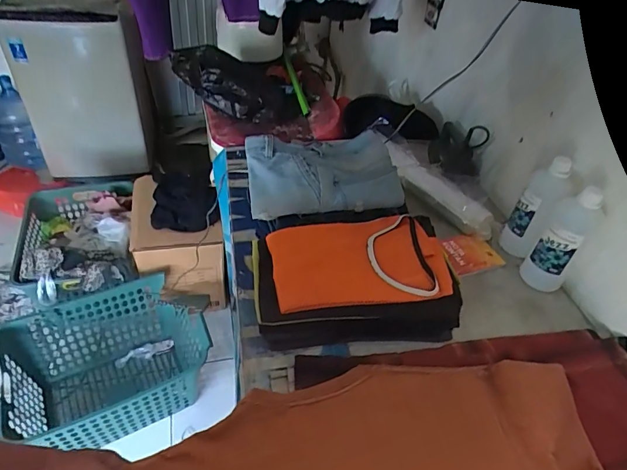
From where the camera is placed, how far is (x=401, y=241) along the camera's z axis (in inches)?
30.66

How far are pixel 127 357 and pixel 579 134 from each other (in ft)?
4.898

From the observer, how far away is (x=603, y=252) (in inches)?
32.27

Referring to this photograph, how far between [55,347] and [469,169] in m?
1.382

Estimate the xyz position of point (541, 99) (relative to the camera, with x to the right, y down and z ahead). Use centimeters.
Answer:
(49.4, -29.4, 93.8)

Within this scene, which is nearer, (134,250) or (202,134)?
(134,250)

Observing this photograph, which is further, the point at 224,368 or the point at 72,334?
the point at 224,368

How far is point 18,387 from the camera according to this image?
1270 millimetres

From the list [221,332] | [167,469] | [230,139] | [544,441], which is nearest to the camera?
[167,469]

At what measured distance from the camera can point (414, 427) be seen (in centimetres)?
63.6

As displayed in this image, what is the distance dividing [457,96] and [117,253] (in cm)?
123.1

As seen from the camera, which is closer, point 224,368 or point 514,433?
point 514,433

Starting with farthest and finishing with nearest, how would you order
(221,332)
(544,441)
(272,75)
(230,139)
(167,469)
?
(221,332) → (272,75) → (230,139) → (544,441) → (167,469)

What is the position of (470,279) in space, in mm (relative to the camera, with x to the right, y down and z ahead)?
(321, 91, 885)

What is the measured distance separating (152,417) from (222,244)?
1.894ft

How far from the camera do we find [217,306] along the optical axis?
1.772 meters

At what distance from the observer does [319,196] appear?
2.566ft

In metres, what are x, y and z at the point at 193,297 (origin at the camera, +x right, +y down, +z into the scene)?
(-0.446, 0.233, 1.608)

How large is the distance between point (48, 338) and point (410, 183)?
122.7 centimetres

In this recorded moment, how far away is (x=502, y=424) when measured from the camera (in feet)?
2.125

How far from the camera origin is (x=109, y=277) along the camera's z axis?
4.697 feet

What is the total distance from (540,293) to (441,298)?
0.295 metres

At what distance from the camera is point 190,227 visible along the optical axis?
59.76 inches
